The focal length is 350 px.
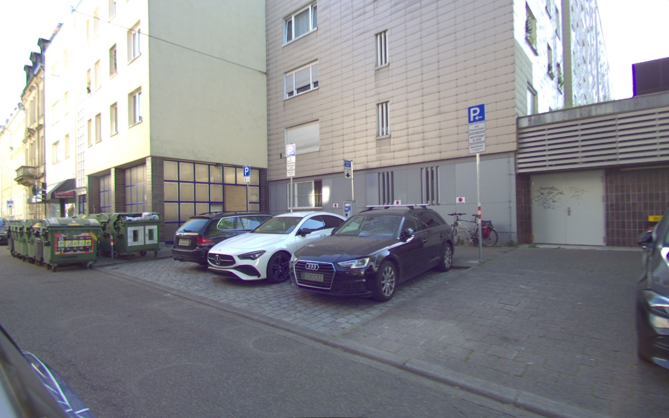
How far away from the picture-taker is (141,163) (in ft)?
51.1

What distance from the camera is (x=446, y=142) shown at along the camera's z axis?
1206 centimetres

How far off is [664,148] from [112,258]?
15.7 meters

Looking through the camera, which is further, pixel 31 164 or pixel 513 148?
pixel 31 164

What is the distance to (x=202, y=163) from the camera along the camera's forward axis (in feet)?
52.9

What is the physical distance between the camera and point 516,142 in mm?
10618

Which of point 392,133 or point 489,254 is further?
point 392,133

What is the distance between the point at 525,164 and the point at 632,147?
97.6 inches

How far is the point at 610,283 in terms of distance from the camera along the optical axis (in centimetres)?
580

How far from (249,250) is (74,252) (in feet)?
20.6

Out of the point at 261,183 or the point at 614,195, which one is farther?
the point at 261,183

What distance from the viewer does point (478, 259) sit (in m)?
8.69

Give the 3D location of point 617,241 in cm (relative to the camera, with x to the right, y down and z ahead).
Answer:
(817, 93, 984)

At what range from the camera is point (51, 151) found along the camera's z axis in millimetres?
25659

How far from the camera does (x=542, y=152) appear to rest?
10313 millimetres

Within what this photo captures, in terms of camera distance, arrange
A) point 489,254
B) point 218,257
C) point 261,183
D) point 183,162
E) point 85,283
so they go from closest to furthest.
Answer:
point 218,257
point 85,283
point 489,254
point 183,162
point 261,183

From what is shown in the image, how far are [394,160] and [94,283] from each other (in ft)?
33.5

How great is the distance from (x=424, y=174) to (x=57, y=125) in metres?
25.9

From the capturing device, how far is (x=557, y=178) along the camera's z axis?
1082 cm

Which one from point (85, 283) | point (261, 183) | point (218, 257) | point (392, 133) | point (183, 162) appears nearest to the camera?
point (218, 257)

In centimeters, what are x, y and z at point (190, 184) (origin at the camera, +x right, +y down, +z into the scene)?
(-624, -103, 1566)

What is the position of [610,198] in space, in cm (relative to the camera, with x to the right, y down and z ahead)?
(809, -26, 998)

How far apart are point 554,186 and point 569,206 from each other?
0.72m
